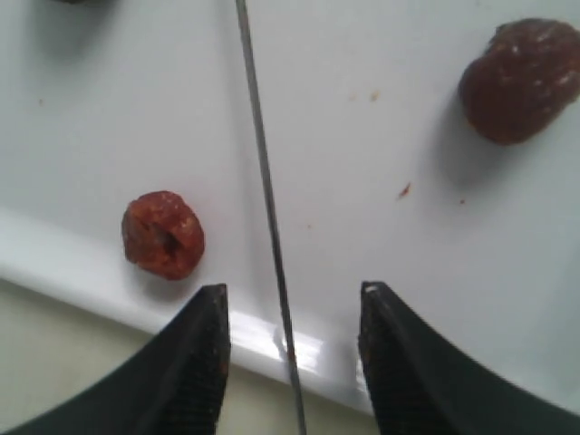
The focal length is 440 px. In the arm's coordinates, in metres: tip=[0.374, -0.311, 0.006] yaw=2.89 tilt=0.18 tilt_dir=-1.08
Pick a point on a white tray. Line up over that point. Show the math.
White tray: at (125, 104)
Spot straight below the gripper: (300, 287)
Error right in the picture ~ -0.053 m
Error up in the picture ~ 0.054 m
Picture right, in the arm's axes = (cos(yaw), sin(yaw)) = (cos(2.89), sin(2.89)) = (-0.969, 0.249)
Picture up, in the arm's axes = (-sin(yaw), cos(yaw)) = (-0.249, -0.969)
Move = error right * picture right + error up * picture up = -0.053 * (-0.969, 0.249) + 0.054 * (-0.249, -0.969) = (0.038, -0.066) m
New position = tip + move = (0.374, -0.311) + (0.038, -0.066) = (0.412, -0.377) m
Distance to move = sqrt(0.038**2 + (-0.066)**2) = 0.076 m
Lined up before moving (within 0.02 m)? 0.076 >= 0.02, so no
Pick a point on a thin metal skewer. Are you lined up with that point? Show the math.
Thin metal skewer: at (252, 88)
Spot straight below the gripper: (300, 287)
Error right in the picture ~ -0.015 m
Error up in the picture ~ 0.059 m
Picture right, in the arm's axes = (cos(yaw), sin(yaw)) = (cos(2.89), sin(2.89)) = (-0.969, 0.249)
Picture up, in the arm's axes = (-sin(yaw), cos(yaw)) = (-0.249, -0.969)
Move = error right * picture right + error up * picture up = -0.015 * (-0.969, 0.249) + 0.059 * (-0.249, -0.969) = (0.000, -0.061) m
New position = tip + move = (0.374, -0.311) + (0.000, -0.061) = (0.374, -0.372) m
Distance to move = sqrt(0.000**2 + (-0.061)**2) = 0.061 m
Lined up (within 0.02 m)? 0.061 >= 0.02, so no
